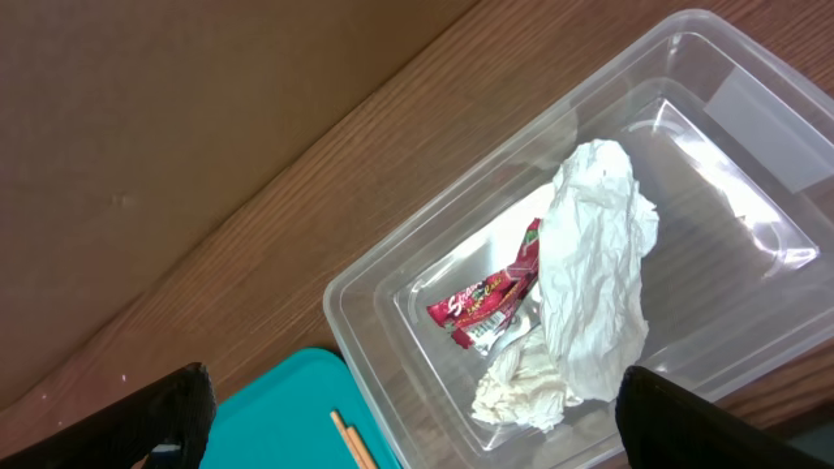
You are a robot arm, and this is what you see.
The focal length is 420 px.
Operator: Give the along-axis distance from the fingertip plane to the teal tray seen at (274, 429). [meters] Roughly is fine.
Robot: Approx. 0.24 metres.
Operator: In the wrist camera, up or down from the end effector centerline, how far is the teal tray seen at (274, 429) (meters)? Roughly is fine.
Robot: 0.30 metres down.
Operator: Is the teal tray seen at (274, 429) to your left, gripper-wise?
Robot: Yes.
